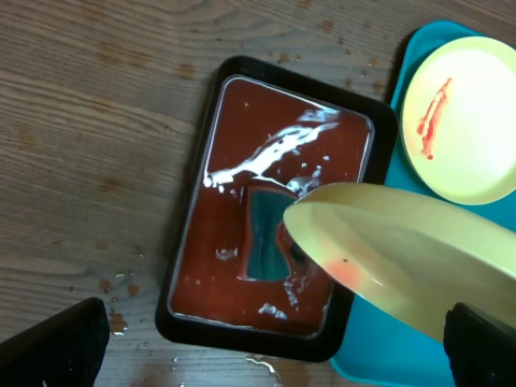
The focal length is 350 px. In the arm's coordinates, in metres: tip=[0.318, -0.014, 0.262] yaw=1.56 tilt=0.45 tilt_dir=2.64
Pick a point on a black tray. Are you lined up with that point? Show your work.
Black tray: pixel (313, 348)
Going straight down, the gripper lands at: (217, 211)
Gap right in the image ≈ 0.101 m
Gap up in the image ≈ -0.151 m
Image right, in the arm's axes = (cos(yaw), sin(yaw)) = (cos(1.56), sin(1.56)) = (0.011, 1.000)
Image up, in the arm's axes = (-sin(yaw), cos(yaw)) = (-1.000, 0.011)
Move = gap right × image right + gap up × image up = 0.101 × (0.011, 1.000) + (-0.151) × (-1.000, 0.011) = (0.152, 0.099) m
New position = tip + move = (0.318, -0.014) + (0.152, 0.099) = (0.470, 0.085) m
Length of the move = √(0.152² + 0.099²) = 0.181 m
Lined up (within 0.02 m)? 0.181 ≥ 0.02, so no
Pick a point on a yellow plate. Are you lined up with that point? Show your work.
Yellow plate: pixel (473, 102)
Going straight down, the gripper lands at: (217, 211)
Gap right in the image ≈ 0.297 m
Gap up in the image ≈ 0.124 m
Image right, in the arm's axes = (cos(yaw), sin(yaw)) = (cos(1.56), sin(1.56)) = (0.011, 1.000)
Image up, in the arm's axes = (-sin(yaw), cos(yaw)) = (-1.000, 0.011)
Move = gap right × image right + gap up × image up = 0.297 × (0.011, 1.000) + 0.124 × (-1.000, 0.011) = (-0.121, 0.298) m
New position = tip + move = (0.318, -0.014) + (-0.121, 0.298) = (0.197, 0.284) m
Length of the move = √((-0.121)² + 0.298²) = 0.322 m
Lined up (within 0.02 m)? 0.322 ≥ 0.02, so no
